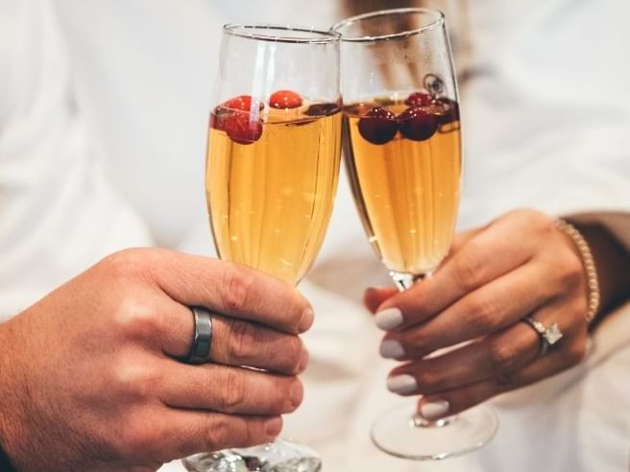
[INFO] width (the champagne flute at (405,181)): 4.5 centimeters
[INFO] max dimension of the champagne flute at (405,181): 18.6 centimeters
